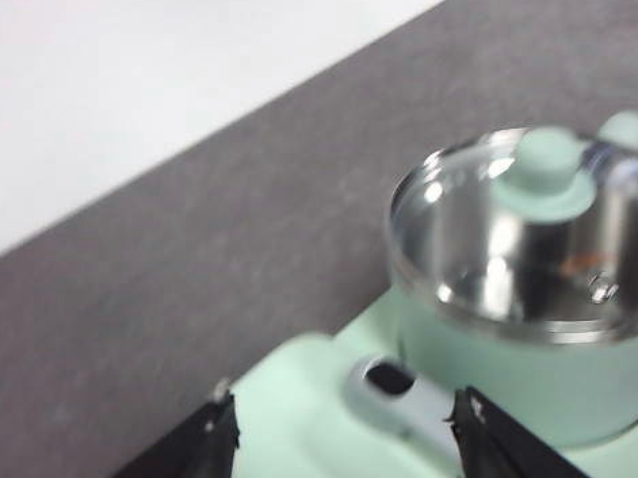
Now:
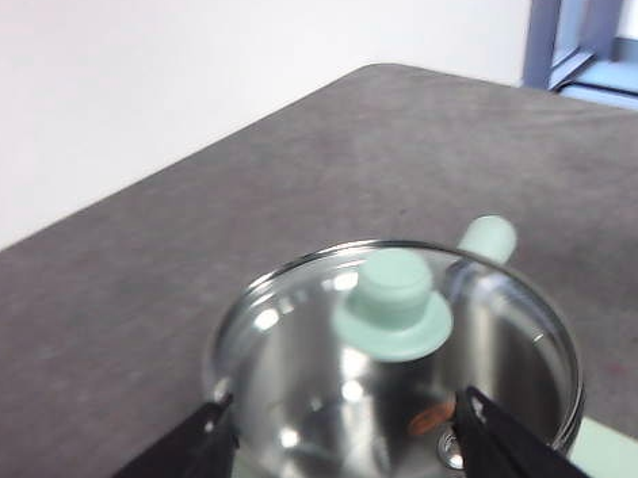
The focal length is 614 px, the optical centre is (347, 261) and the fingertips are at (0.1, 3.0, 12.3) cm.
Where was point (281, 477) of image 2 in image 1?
[449, 302]
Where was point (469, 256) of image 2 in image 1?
[608, 143]
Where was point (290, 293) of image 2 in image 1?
[452, 171]
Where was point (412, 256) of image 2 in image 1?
[563, 135]
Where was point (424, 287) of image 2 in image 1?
[573, 162]
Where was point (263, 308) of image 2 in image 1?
[431, 181]
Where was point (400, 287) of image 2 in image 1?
[554, 158]
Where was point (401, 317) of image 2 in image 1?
[552, 186]
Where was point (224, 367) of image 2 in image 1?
[401, 224]
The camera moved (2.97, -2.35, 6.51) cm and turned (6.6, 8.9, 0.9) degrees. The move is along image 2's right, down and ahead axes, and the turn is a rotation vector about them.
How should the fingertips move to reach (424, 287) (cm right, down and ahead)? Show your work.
In image 1: (573, 162)
Lens distortion: small
With the camera's turn undone = (573, 162) rotated by (-6.6, -8.9, -0.9) degrees = (467, 234)
Parallax in y = 234 − 287 = -53 px
Pixels from centre = 234 − 261 = -27 px
Depth = (focal length × move down − pixels from centre × move ahead) / parallax = (614 × (-2.35) − (-27) × 6.51) / (-53) = (-1442.9 − (-175.77)) / (-53) = -1267.13 / (-53) = 23.9 cm
Right of the camera = (x − centre x) × depth / focal length = (424 − 347) × 23.9 / 614 = 3.0 cm
Down from the camera = (y − centre y) × depth / focal length = (287 − 261) × 23.9 / 614 = 1.0 cm
Offset = (right, down, depth) − fingertips = (3.0, 1.0, 23.9) − (0.1, 3.0, 12.3) = (2.9, -2.0, 11.6) cm
Would closing now pinch that exact spot? no
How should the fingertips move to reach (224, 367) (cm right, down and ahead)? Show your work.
In image 1: (401, 224)
Lens distortion: small
With the camera's turn undone = (401, 224) rotated by (-6.6, -8.9, -0.9) degrees = (305, 295)
Parallax in x = 305 − 224 = 81 px
Pixels from centre = 305 − 347 = -42 px
Depth = (focal length × move right − pixels from centre × move ahead) / parallax = (614 × 2.97 − (-42) × 6.51) / 81 = (1823.58 − (-273.42)) / 81 = 2097 / 81 = 25.9 cm
Right of the camera = (x − centre x) × depth / focal length = (224 − 347) × 25.9 / 614 = -5.2 cm
Down from the camera = (y − centre y) × depth / focal length = (367 − 261) × 25.9 / 614 = 4.5 cm
Offset = (right, down, depth) − fingertips = (-5.2, 4.5, 25.9) − (0.1, 3.0, 12.3) = (-5.3, 1.5, 13.6) cm
Would closing now pinch that exact spot? no
